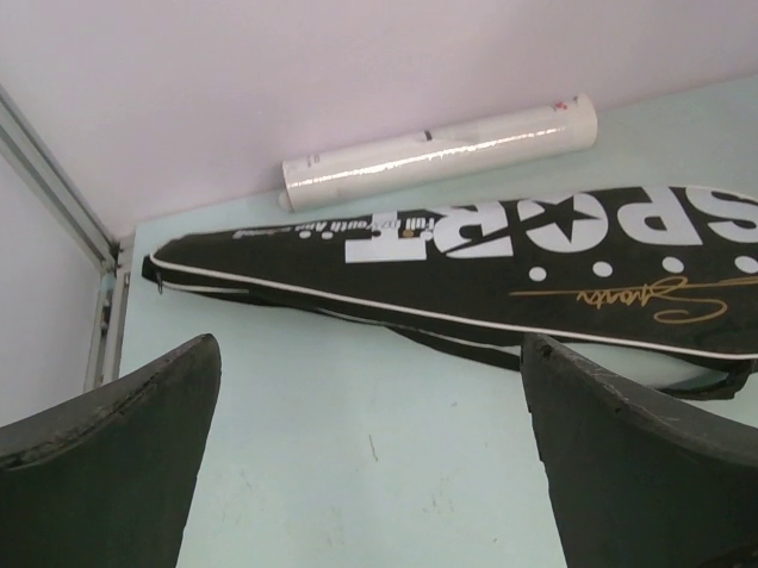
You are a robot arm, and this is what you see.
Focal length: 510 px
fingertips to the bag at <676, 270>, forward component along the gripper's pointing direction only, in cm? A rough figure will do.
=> 24
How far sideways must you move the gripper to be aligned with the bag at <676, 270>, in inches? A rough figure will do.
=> right 11
